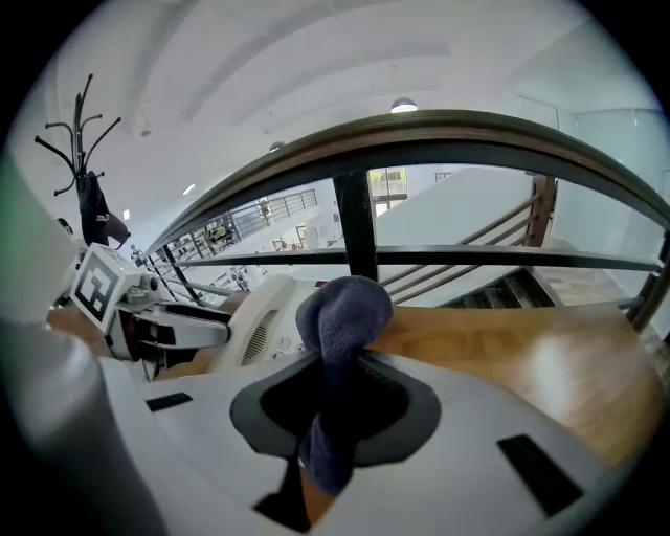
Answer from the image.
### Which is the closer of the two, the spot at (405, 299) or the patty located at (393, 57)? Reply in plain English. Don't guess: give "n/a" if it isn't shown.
n/a

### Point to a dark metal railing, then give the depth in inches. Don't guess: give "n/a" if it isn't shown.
(367, 226), 10.8 inches

